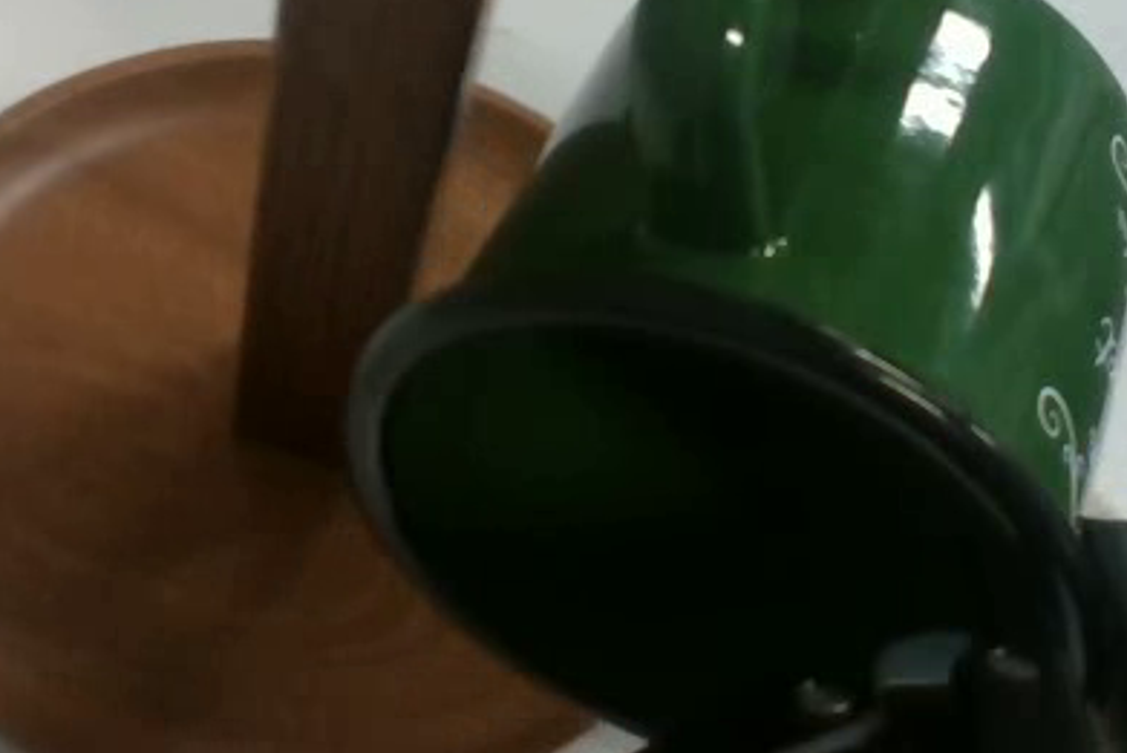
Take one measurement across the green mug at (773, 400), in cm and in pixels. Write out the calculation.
Actual size ~ 9.9 cm
Edge pixels: (574, 694), (1045, 3)
Size in pixels = sqrt((1045 - 574)**2 + (694 - 3)**2) = 836 px
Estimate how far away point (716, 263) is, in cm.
15.4
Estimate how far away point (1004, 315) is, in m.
0.167
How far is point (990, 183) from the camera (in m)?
0.176
